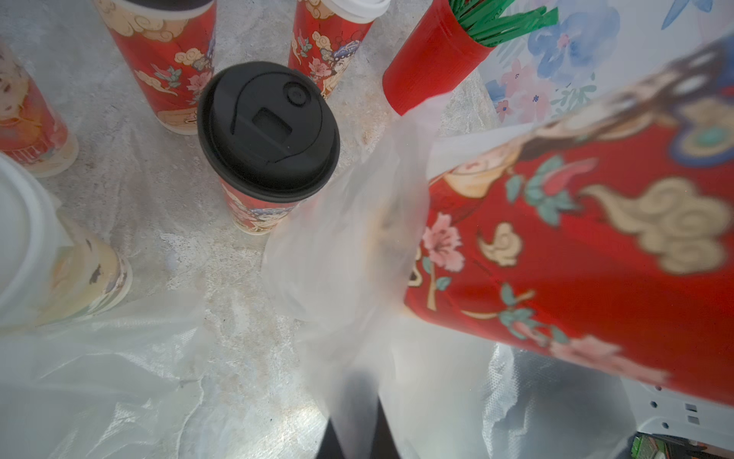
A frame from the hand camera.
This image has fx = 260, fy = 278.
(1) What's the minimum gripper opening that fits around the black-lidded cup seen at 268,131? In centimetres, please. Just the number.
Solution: 8.0
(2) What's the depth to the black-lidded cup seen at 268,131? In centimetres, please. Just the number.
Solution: 15.2
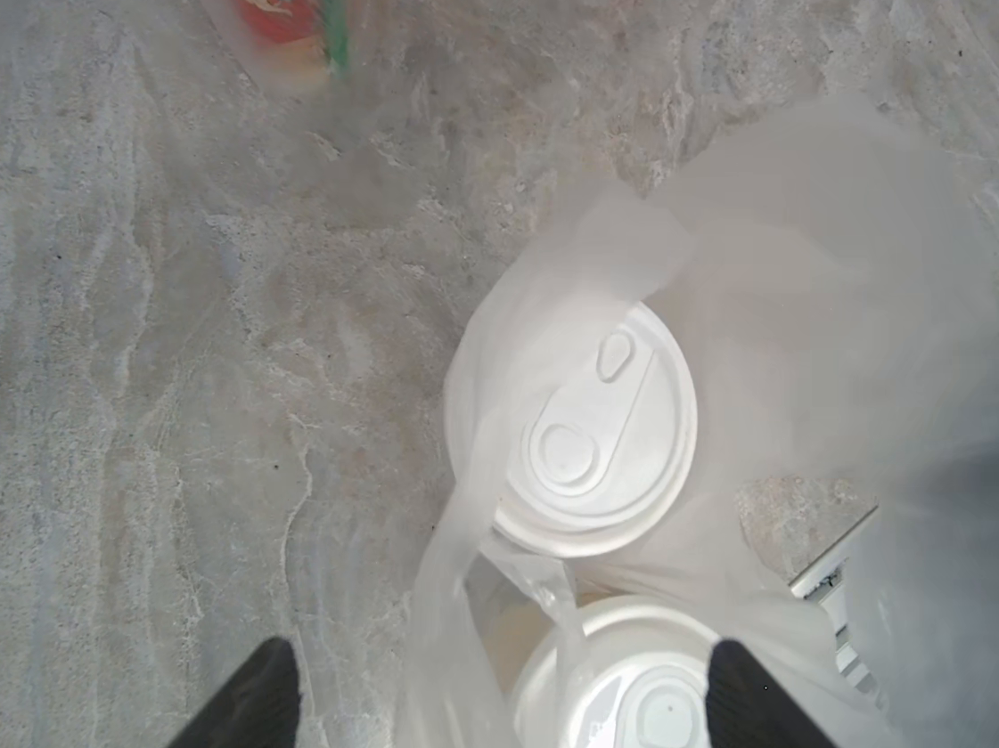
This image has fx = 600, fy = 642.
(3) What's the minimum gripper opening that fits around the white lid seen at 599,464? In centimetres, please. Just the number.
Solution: 5.5
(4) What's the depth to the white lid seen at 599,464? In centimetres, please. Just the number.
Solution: 19.3
